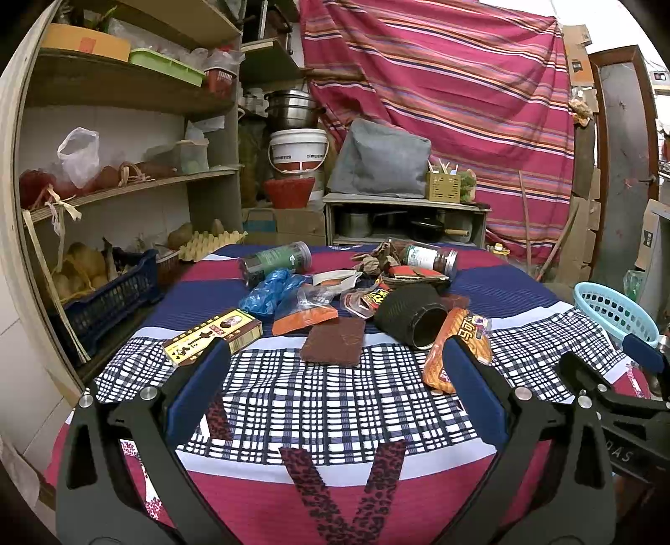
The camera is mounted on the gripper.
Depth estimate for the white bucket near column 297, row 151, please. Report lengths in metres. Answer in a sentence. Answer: From the look of it, the white bucket near column 297, row 151 is 1.159 metres from the camera.
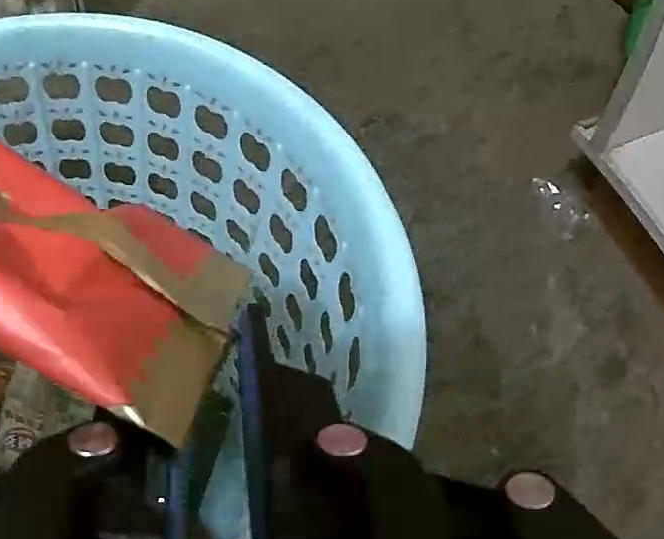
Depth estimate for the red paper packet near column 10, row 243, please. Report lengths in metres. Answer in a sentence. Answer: From the look of it, the red paper packet near column 10, row 243 is 0.089 metres from the camera.
